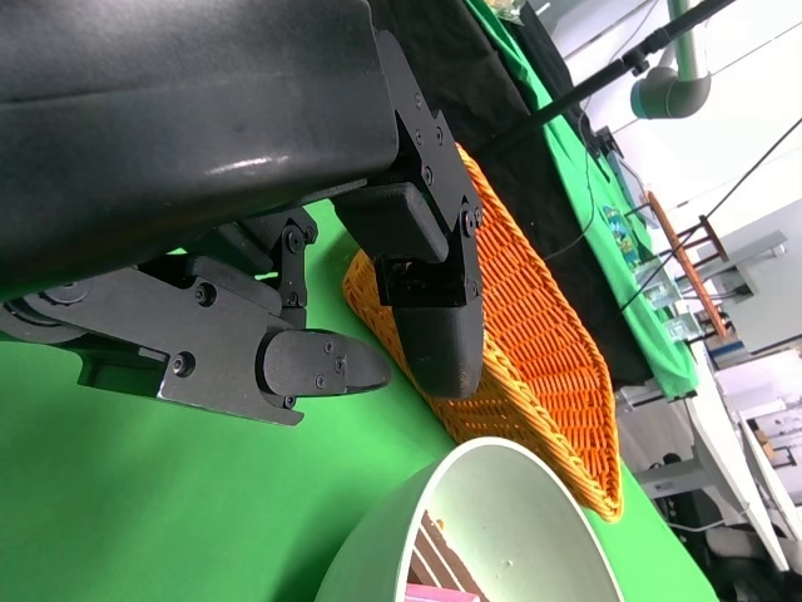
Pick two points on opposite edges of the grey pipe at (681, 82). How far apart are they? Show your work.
True span ≈ 15.9 cm
Edge pixels: (659, 62), (704, 103)
Apparent span = √((704 − 659)² + (103 − 62)²) = 61 px
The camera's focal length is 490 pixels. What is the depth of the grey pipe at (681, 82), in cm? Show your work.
Depth = focal length × true span / apparent span = 490 × 15.9 / 61 = 127.7 cm
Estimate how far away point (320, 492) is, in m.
0.267
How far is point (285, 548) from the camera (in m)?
0.236
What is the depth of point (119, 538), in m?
0.185
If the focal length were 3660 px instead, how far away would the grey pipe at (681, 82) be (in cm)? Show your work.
Depth = focal length × true span / apparent span = 3660 × 15.9 / 61 = 954.0 cm
